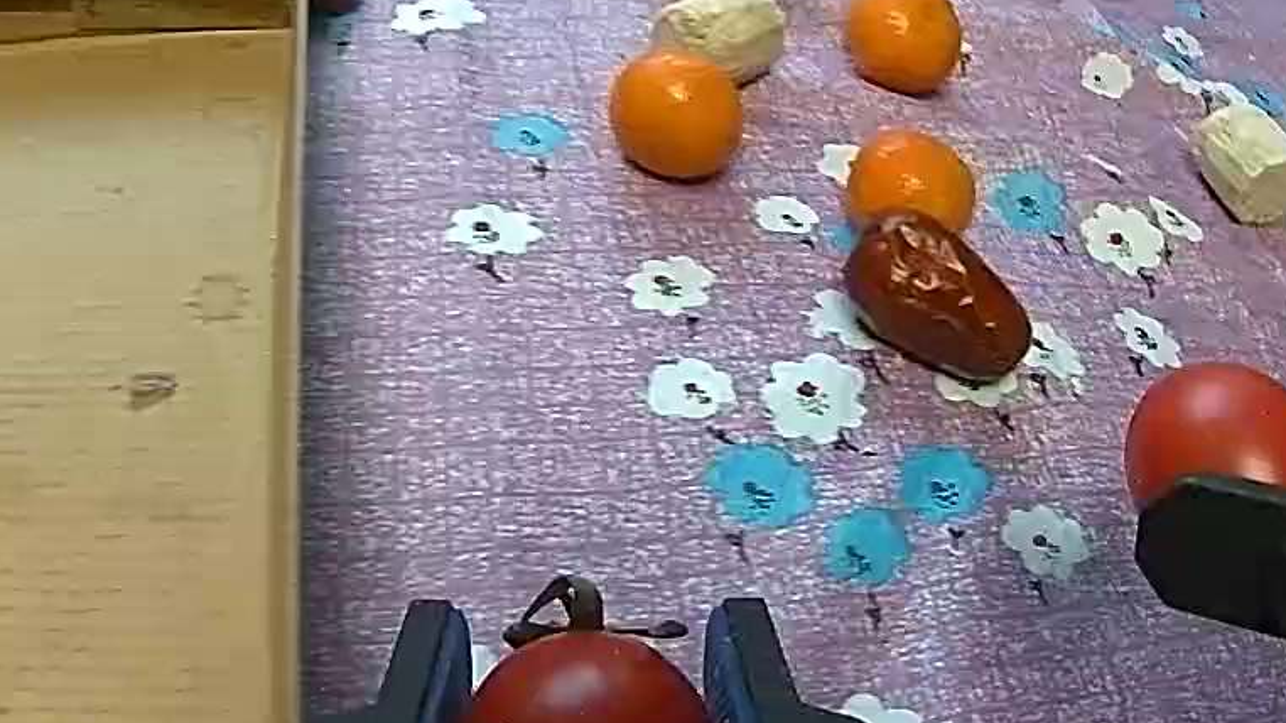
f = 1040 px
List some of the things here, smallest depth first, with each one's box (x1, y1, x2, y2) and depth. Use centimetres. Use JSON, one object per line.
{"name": "dried red date", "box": [844, 211, 1031, 382], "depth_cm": 22.1}
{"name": "small orange fruit", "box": [846, 127, 977, 233], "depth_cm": 24.2}
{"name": "small orange fruit", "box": [608, 51, 743, 181], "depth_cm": 24.7}

